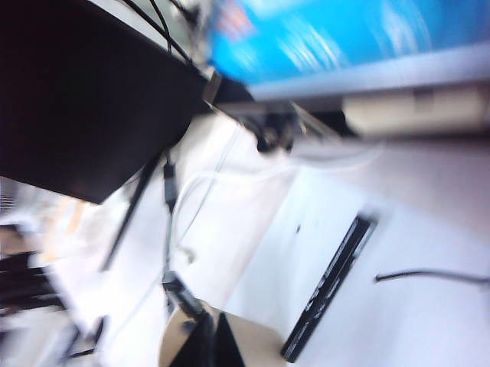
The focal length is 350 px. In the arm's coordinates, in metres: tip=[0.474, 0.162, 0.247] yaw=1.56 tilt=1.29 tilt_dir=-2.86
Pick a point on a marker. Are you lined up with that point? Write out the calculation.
Marker: at (329, 287)
Where the gripper would land if lowered straight down: below the image
Gap right in the image ≈ -0.080 m
Gap up in the image ≈ 0.075 m
Image right, in the arm's axes = (cos(yaw), sin(yaw)) = (cos(1.56), sin(1.56)) = (0.011, 1.000)
Image up, in the arm's axes = (-sin(yaw), cos(yaw)) = (-1.000, 0.011)
Move = gap right × image right + gap up × image up = -0.080 × (0.011, 1.000) + 0.075 × (-1.000, 0.011) = (-0.076, -0.079) m
Target = tip + move = (0.474, 0.162) + (-0.076, -0.079) = (0.398, 0.083) m
Length of the move = √((-0.076)² + (-0.079)²) = 0.110 m
Lined up (within 0.02 m)? 0.110 ≥ 0.02, so no
